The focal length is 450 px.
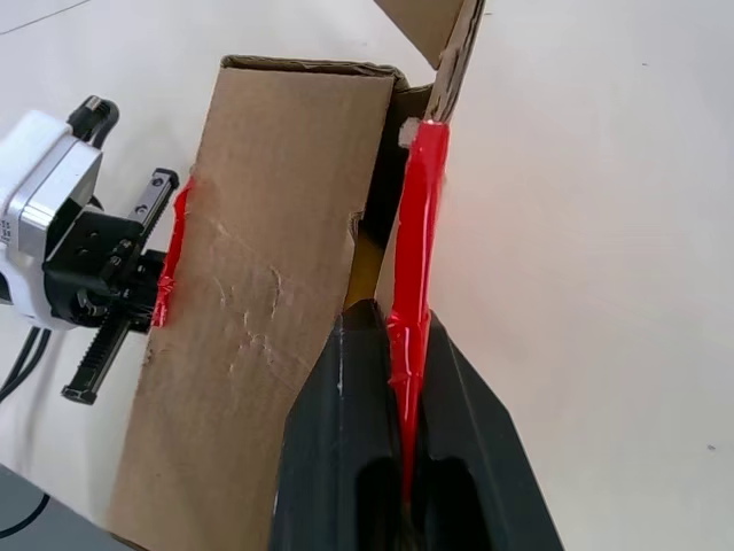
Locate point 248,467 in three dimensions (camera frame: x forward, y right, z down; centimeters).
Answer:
(10.1, -2.5, 4.4)

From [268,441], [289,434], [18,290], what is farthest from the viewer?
[18,290]

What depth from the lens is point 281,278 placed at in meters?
0.11

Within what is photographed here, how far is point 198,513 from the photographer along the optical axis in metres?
0.10

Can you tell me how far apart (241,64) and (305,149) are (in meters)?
0.03

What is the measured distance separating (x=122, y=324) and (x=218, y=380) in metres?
0.10

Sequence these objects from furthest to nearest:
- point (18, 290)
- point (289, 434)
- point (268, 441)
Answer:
point (18, 290) > point (268, 441) > point (289, 434)

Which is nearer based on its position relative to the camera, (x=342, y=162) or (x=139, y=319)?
(x=342, y=162)

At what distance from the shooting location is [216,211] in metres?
0.12

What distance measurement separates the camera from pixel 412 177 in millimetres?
66

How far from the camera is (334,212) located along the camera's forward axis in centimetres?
10.5

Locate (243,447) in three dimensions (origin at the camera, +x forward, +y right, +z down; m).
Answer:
(0.103, -0.026, 0.040)

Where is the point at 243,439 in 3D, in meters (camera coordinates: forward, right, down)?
(0.104, -0.027, 0.038)

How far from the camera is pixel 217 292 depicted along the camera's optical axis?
0.11 metres

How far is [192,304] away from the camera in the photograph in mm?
115

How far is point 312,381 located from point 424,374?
0.02 metres

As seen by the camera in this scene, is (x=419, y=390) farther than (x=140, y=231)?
No

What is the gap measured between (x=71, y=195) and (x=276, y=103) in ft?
0.28

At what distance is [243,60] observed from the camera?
0.12 metres

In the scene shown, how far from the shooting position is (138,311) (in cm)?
18.7

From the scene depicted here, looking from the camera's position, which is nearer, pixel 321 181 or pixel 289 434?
pixel 289 434

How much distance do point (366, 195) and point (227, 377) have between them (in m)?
0.05

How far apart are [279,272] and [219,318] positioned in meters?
0.02
